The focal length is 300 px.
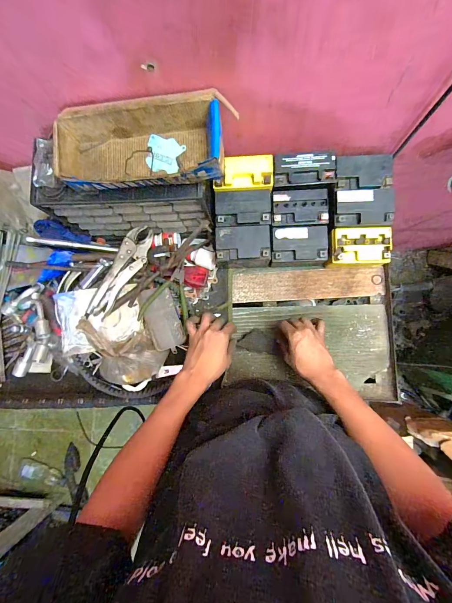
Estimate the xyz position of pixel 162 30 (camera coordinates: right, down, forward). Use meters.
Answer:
(-0.078, -0.335, 0.365)

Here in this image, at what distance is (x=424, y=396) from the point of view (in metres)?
1.239

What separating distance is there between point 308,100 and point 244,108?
0.101 metres

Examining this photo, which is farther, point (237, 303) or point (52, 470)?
point (52, 470)

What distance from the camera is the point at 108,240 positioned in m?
0.681

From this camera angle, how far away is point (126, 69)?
0.419 m

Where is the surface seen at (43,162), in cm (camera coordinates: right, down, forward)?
(-30.8, -23.4, 49.7)

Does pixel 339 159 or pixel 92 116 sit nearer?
pixel 92 116

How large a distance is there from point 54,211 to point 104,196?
0.112 meters

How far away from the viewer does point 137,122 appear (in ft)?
1.528

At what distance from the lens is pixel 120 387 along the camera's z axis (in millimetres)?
629

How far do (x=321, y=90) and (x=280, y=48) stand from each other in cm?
9.6

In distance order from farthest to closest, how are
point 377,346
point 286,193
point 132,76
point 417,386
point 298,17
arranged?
1. point 417,386
2. point 377,346
3. point 286,193
4. point 132,76
5. point 298,17

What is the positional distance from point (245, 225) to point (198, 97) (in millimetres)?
227

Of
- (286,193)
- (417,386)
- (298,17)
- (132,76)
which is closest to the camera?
(298,17)

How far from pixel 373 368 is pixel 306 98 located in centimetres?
53.1

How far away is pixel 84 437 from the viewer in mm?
1412

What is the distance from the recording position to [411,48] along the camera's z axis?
38.9 centimetres

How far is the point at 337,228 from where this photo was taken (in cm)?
58.0

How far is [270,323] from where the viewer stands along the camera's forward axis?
2.187ft

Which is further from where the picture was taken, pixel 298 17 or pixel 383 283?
pixel 383 283

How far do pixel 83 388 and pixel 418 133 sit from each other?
88.3 cm

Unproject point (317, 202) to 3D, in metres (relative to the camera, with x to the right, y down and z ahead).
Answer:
(0.179, -0.194, 0.576)
